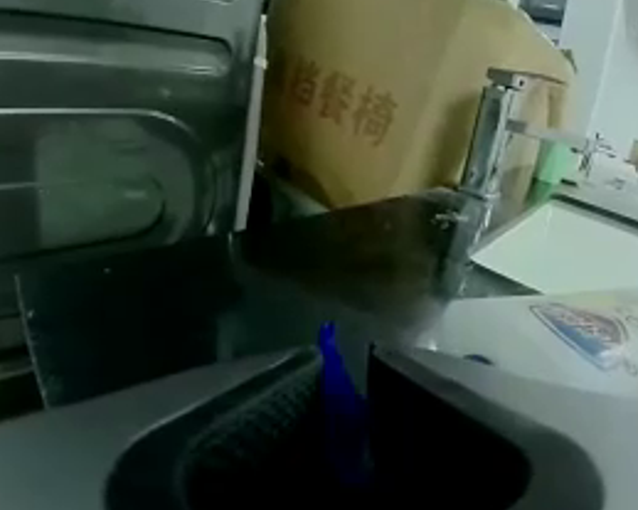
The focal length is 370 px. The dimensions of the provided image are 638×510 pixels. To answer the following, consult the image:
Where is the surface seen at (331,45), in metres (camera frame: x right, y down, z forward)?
(0.019, -0.363, 0.579)

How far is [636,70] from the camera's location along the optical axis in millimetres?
4035

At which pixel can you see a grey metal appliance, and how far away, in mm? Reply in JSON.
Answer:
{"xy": [65, 94], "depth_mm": 330}

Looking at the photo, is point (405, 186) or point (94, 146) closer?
point (94, 146)

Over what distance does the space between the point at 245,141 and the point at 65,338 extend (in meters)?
0.426

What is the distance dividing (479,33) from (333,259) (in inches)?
16.37

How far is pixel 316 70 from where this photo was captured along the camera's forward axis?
618 mm

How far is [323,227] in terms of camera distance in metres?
0.316

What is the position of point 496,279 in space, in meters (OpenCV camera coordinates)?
(0.139, 0.024, 0.282)

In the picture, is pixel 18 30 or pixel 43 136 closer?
pixel 18 30

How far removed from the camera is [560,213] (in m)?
0.539

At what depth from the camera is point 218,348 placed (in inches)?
6.68

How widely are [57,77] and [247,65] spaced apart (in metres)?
0.245

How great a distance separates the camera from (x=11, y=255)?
0.372 m

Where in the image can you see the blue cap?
(331, 378)

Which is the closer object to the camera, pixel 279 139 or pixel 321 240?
pixel 321 240

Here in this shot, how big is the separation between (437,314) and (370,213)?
17.0 cm

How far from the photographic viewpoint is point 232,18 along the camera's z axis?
41.0cm

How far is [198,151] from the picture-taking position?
485mm
